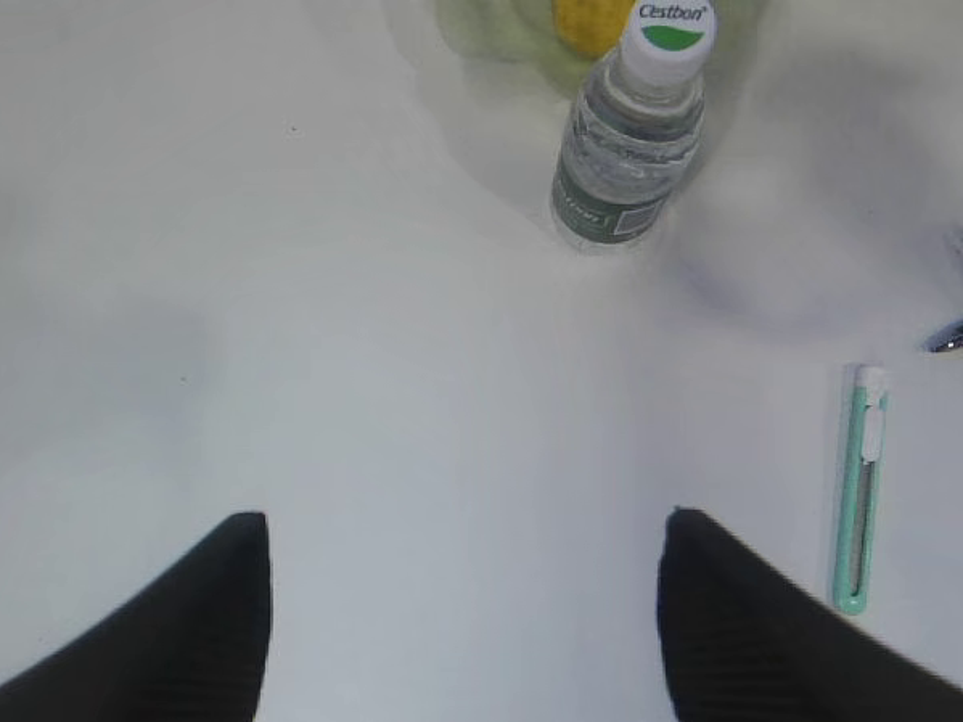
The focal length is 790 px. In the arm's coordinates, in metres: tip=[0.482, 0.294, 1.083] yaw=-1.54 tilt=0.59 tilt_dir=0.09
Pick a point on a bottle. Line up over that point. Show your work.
Bottle: pixel (634, 127)
Going straight down, the gripper lands at: (477, 547)
Offset right in the picture ≈ 0.065 m
Offset up in the picture ≈ 0.171 m
Picture right, in the arm's axes = (cos(yaw), sin(yaw)) = (cos(-1.54), sin(-1.54)) = (0.031, -1.000)
Picture up, in the arm's axes = (-sin(yaw), cos(yaw)) = (1.000, 0.031)
Move = offset right × picture right + offset up × picture up = 0.065 × (0.031, -1.000) + 0.171 × (1.000, 0.031) = (0.173, -0.060) m
Target = tip + move = (0.482, 0.294) + (0.173, -0.060) = (0.655, 0.234) m
Length of the move = √(0.173² + (-0.060)²) = 0.183 m
Lined up to begin with (within 0.02 m)? 0.183 ≥ 0.02, so no
